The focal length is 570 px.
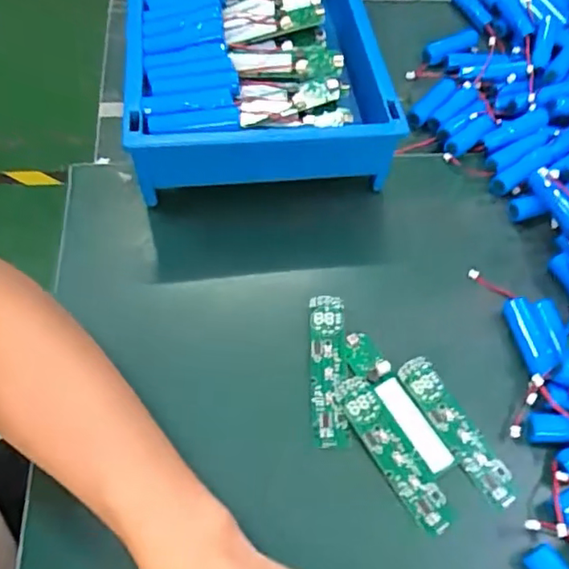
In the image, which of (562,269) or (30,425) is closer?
(30,425)

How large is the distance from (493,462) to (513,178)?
10.33 inches

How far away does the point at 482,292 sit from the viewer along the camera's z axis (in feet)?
1.53

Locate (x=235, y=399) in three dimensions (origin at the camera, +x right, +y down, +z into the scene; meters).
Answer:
(-0.035, 0.083, 0.416)

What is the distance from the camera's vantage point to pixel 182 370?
1.421ft

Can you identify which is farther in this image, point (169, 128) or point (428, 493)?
point (169, 128)

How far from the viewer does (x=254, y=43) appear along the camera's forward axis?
0.48 m

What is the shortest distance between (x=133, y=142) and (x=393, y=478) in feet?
0.98

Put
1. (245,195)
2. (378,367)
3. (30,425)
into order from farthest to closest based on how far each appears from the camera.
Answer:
(245,195)
(378,367)
(30,425)

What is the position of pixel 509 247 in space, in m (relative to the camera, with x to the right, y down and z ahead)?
(0.198, -0.033, 0.494)

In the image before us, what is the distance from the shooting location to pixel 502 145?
0.54m

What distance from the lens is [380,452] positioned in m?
0.39

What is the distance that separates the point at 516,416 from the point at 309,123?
27.0cm

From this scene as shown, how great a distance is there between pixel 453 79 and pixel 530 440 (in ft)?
1.26

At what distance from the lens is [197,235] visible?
0.48 meters

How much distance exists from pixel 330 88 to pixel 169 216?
17.0 centimetres

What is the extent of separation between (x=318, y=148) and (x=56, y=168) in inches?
44.48

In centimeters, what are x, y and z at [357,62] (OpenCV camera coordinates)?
(7.1, -21.5, 55.3)

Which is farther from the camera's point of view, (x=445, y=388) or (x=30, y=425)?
(x=445, y=388)

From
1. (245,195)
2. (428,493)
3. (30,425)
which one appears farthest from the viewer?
(245,195)

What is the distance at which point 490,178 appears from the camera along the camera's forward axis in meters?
0.52

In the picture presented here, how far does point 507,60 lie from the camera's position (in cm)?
59.3

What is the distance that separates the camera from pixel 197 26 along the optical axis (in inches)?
18.64
